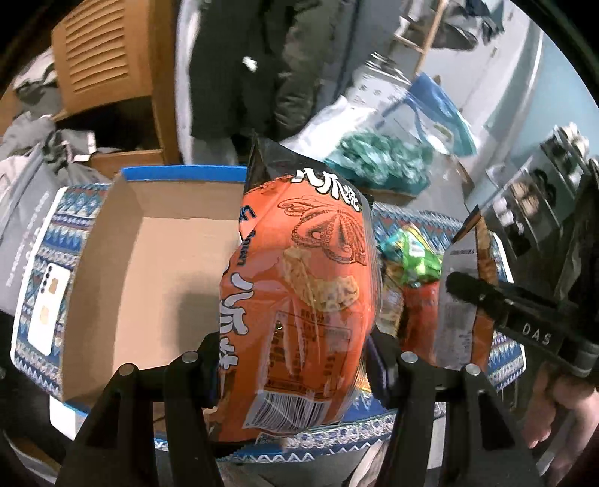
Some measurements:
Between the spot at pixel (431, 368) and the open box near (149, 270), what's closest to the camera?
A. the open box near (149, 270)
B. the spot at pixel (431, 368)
B
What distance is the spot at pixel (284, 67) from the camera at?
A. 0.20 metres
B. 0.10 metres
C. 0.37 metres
C
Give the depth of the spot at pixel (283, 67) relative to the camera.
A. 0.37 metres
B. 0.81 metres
A
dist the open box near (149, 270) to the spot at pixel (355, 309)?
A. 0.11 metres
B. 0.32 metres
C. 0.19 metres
B
